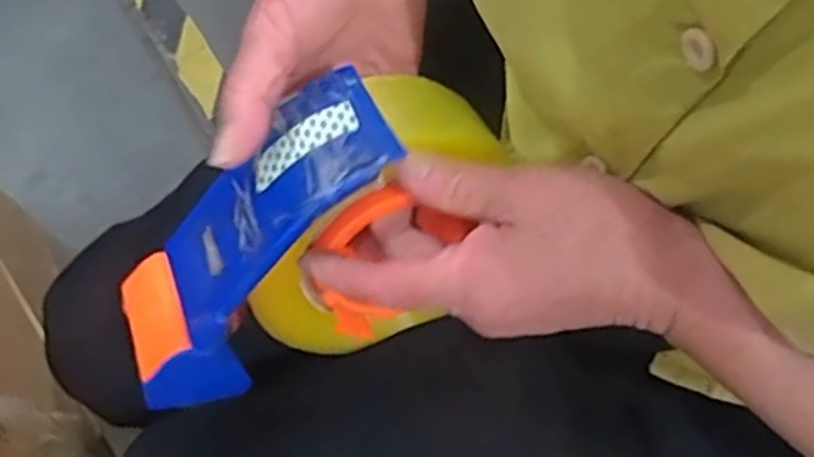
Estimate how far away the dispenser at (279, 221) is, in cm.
32.5
